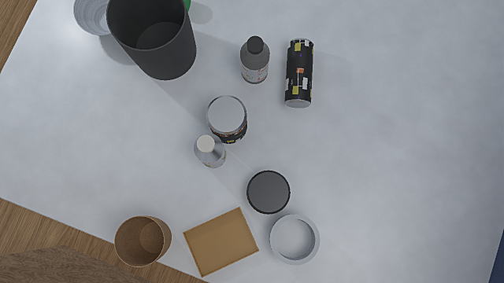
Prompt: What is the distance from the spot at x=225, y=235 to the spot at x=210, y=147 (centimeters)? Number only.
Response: 21.5

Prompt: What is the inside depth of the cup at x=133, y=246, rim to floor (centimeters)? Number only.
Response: 12.2

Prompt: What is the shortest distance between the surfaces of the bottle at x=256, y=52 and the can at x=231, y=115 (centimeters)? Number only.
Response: 6.4

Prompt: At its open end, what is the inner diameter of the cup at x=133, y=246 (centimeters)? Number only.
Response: 8.2

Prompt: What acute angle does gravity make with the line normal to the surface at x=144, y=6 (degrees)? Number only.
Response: 89

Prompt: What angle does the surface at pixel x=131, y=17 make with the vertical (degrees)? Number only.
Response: 1

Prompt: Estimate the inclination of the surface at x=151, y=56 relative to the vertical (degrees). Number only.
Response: 0

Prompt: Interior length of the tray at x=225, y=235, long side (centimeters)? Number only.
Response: 11.8

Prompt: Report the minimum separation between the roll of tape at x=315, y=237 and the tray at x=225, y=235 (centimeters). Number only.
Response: 2.3

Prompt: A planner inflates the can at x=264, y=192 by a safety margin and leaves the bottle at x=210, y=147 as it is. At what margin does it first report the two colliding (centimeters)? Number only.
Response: 6.5

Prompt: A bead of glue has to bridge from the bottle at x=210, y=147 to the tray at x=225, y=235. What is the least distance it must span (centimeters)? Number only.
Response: 8.9

